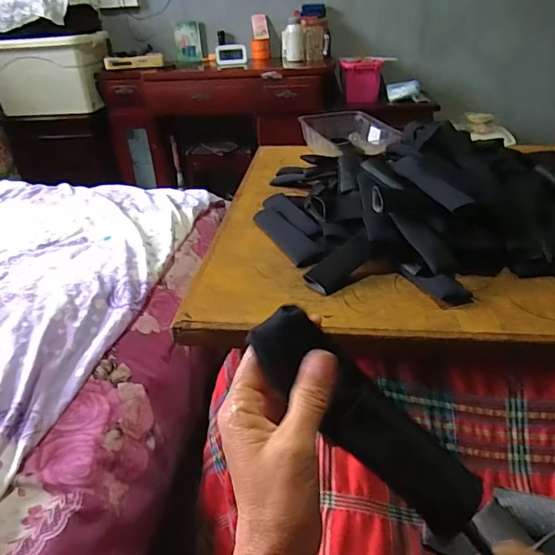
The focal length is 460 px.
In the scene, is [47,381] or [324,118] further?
[324,118]

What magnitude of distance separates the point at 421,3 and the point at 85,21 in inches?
60.42

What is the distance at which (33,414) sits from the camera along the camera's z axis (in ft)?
2.007

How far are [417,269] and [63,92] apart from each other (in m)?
2.017

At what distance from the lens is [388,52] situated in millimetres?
2118

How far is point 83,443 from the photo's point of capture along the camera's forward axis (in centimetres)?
60.7

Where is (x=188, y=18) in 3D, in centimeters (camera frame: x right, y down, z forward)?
(-43.1, -125.2, 217.3)

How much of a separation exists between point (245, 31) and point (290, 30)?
0.325 metres

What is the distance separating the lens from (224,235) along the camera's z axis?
2.523 feet

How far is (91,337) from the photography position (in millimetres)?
754

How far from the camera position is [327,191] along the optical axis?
0.775 m

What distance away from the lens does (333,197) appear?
29.35 inches

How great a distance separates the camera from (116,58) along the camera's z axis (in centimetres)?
202.9

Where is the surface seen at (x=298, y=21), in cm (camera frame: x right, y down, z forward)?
(8.9, -110.3, 193.4)

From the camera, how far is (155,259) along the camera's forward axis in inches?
36.75

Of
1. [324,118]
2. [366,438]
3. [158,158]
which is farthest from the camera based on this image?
[158,158]

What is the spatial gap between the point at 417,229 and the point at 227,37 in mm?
1951

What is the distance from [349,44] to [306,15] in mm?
300

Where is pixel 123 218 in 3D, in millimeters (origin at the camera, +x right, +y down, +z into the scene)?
(-368, -142, 1086)

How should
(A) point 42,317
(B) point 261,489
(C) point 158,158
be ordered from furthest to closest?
1. (C) point 158,158
2. (A) point 42,317
3. (B) point 261,489

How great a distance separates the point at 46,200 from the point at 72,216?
219mm

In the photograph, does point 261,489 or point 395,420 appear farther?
point 395,420

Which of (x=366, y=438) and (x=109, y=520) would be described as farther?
(x=109, y=520)
